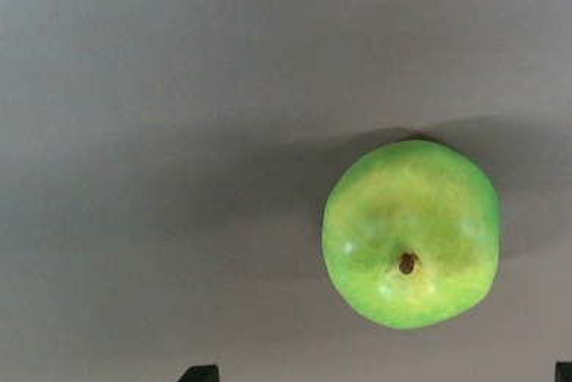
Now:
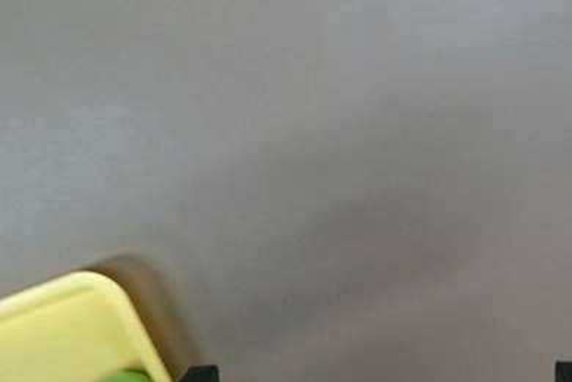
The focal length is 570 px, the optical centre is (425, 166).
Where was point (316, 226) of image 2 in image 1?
[54, 292]
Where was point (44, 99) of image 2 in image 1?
out of view
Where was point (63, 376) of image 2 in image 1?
out of view
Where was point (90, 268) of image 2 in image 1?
out of view
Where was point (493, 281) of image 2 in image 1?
out of view
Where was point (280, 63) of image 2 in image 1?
out of view
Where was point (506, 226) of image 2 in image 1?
[333, 356]
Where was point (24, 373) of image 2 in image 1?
out of view
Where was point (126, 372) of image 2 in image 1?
out of view
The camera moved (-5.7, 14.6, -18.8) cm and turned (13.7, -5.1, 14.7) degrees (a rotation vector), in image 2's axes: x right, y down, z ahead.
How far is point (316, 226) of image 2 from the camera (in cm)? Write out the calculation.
Match in image 1: (54, 292)
Lens distortion: small
Without the rotation = (54, 292) rotated by (-13.7, 5.1, -14.7) degrees = (151, 526)
Parallax in y = 526 − 226 = 300 px
Pixels from centre = 526 − 166 = 360 px
Depth = (focal length × move down − pixels from centre × move ahead) ÷ parallax = (570 × 14.6 − 360 × (-18.8)) ÷ 300 = (8322 − (-6768)) ÷ 300 = 15090 ÷ 300 = 50.3 cm
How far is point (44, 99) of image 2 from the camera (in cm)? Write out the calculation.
Match in image 1: out of view, so can't triangulate
Estimated depth ≈ 48.5 cm
